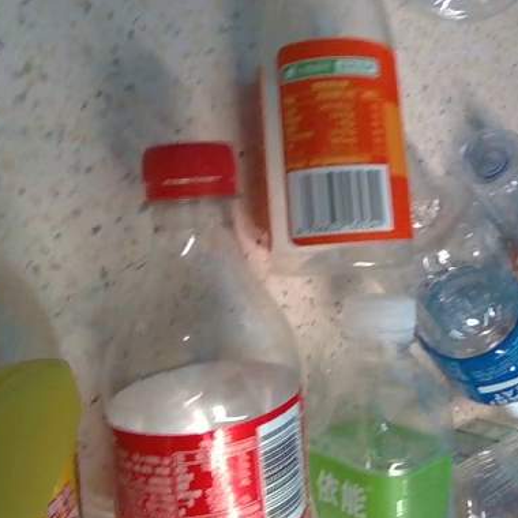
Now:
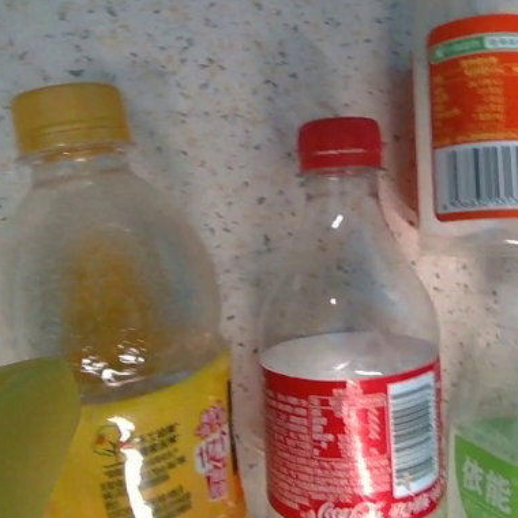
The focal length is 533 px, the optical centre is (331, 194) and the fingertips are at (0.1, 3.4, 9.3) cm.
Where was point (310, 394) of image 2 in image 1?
[173, 451]
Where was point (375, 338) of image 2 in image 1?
[236, 374]
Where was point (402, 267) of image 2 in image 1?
[256, 291]
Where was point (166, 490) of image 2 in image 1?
out of view
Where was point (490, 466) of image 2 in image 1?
[345, 477]
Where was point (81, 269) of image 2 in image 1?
out of view
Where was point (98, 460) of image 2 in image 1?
out of view
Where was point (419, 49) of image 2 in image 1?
[267, 66]
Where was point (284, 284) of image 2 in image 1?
[125, 321]
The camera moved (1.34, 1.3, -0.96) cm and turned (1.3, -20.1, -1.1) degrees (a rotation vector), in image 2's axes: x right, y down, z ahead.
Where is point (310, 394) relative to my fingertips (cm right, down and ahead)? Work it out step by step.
Match in image 1: (173, 451)
Lens distortion: small
With the camera's turn undone = (173, 451) rotated by (-1.3, 20.1, 1.1) degrees = (359, 454)
Disparity in y = 454 - 394 = 60 px
Pixels from centre = 454 - 194 = 260 px
Depth = (focal length · move down - pixels from centre · move ahead) / disparity = (533 · 1.3 - 260 · (-0.96)) / 60 = (692.9 - (-249.6)) / 60 = 942.5 / 60 = 15.7 cm
Right of the camera = (x - centre x) · depth / focal length = (310 - 331) · 15.7 / 533 = -0.6 cm
Down from the camera = (y - centre y) · depth / focal length = (394 - 194) · 15.7 / 533 = 5.9 cm
From the fingertips = (right, down, depth) - fingertips = (-0.6, 5.9, 15.7) - (0.1, 3.4, 9.3) = (-0.7, 2.5, 6.4) cm
Is that point where the fingertips would close? no
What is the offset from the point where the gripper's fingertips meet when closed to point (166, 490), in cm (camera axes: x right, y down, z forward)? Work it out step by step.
Match in image 1: out of view, so can't triangulate
Depth by eye ≈ 13.1 cm
Right of the camera = (x - centre x) · depth / focal length = (166 - 331) · 13.1 / 533 = -4.1 cm
Down from the camera = (y - centre y) · depth / focal length = (490 - 194) · 13.1 / 533 = 7.3 cm
From the fingertips = (right, down, depth) - fingertips = (-4.1, 7.3, 13.1) - (0.1, 3.4, 9.3) = (-4.2, 3.9, 3.8) cm
Is that point where the fingertips would close? no
